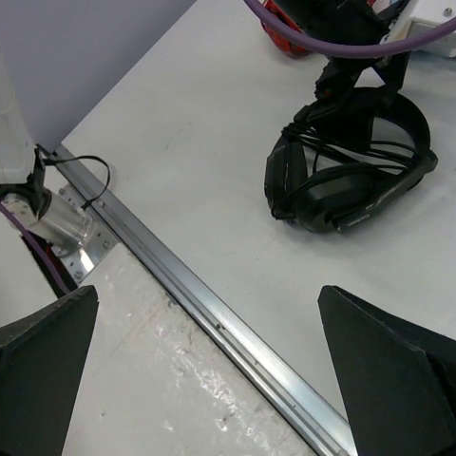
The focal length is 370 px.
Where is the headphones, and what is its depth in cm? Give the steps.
Position in the image: (342, 195)
Endpoints: (265, 178), (433, 153)
Size in the image = sqrt((433 - 265)**2 + (178 - 153)**2) = 170 px
Physical size ~ 16.6 cm
Depth = focal length * physical size / size in the image = 370 * 16.6 / 170 = 36.1 cm
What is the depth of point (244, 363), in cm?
38.7
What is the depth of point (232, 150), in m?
0.54
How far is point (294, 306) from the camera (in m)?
0.39
